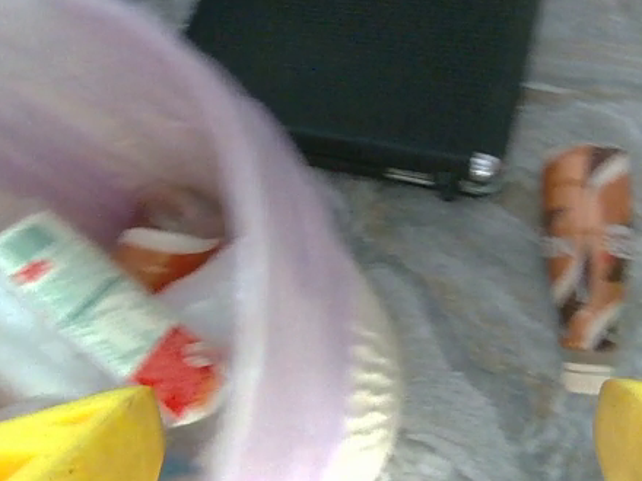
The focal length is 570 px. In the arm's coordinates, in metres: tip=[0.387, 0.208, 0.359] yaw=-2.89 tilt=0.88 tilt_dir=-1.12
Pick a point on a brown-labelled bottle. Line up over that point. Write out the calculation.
Brown-labelled bottle: pixel (588, 241)
Where the gripper would land: (491, 437)
Gap right in the picture: about 0.076 m
Gap up in the picture: about 0.116 m
Picture right, in the arm's axes = (cos(yaw), sin(yaw)) = (cos(-2.89), sin(-2.89)) = (-0.969, -0.249)
Picture up, in the arm's axes = (-sin(yaw), cos(yaw)) = (0.249, -0.969)
Move = gap right * picture right + gap up * picture up = 0.076 * (-0.969, -0.249) + 0.116 * (0.249, -0.969) = (-0.045, -0.131) m
Target = tip + move = (0.387, 0.208) + (-0.045, -0.131) = (0.342, 0.077) m
Length of the move = sqrt((-0.045)^2 + (-0.131)^2) = 0.139 m
Lined up to begin with (within 0.02 m)? 0.139 >= 0.02, so no
